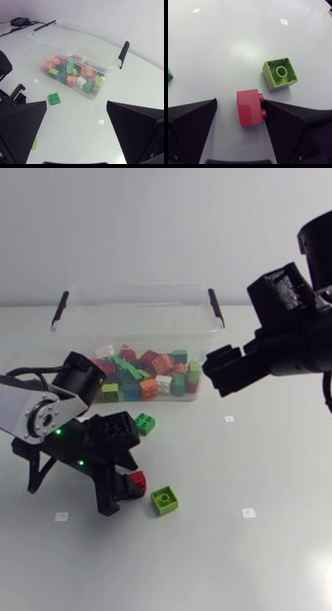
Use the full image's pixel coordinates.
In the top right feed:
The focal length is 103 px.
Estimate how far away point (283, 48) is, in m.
0.147
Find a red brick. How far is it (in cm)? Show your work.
Position in the image: (249, 107)
Edges: (238, 109), (261, 106)
Span in the image = √((261 − 238)² + (109 − 106)²) = 23 px
Real span ≈ 1.9 cm
Distance = focal length × real span / span in the image = 103 × 1.9 / 23 = 8.5 cm
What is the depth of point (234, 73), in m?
0.130
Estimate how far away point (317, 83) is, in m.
0.124
